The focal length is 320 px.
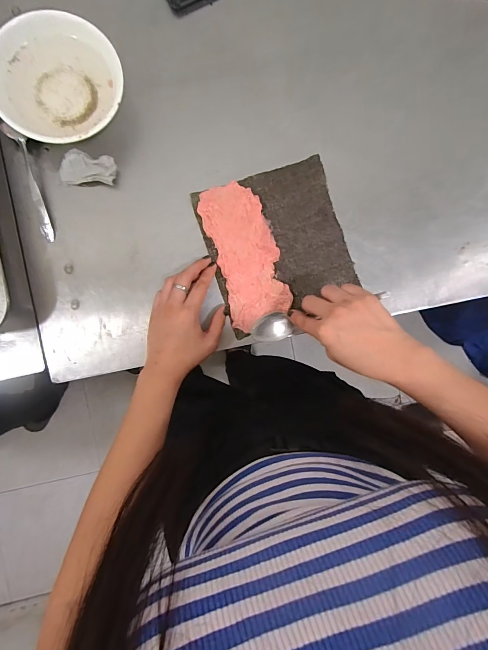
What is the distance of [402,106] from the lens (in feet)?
1.459

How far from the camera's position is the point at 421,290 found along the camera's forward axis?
1.499 feet

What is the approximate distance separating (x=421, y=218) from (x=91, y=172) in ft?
1.451

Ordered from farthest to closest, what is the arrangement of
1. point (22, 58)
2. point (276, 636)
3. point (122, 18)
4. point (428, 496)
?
point (122, 18) → point (22, 58) → point (428, 496) → point (276, 636)

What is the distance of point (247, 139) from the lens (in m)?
0.431

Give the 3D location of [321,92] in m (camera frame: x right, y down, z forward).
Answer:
(0.104, -0.313, 0.430)

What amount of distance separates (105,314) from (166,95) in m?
0.297

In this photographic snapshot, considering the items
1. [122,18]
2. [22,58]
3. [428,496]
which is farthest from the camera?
[122,18]

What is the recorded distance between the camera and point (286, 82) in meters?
0.427

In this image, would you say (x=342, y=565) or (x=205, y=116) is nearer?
(x=342, y=565)

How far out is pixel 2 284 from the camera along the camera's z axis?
1.115ft

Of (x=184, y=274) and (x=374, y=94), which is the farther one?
(x=374, y=94)

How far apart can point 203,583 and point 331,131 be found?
0.491 m

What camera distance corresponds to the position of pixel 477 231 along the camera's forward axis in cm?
46.4

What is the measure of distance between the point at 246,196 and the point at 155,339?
216mm

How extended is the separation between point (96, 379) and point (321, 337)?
3.591 ft

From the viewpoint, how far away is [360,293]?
0.336 metres

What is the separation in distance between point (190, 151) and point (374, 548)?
0.447 metres

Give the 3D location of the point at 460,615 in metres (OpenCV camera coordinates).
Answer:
(0.079, 0.106, 0.123)

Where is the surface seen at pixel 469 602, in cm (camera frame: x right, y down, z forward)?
(8.3, 10.2, 12.5)

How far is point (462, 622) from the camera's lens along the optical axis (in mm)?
122

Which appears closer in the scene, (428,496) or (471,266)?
(428,496)

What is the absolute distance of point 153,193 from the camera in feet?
1.351
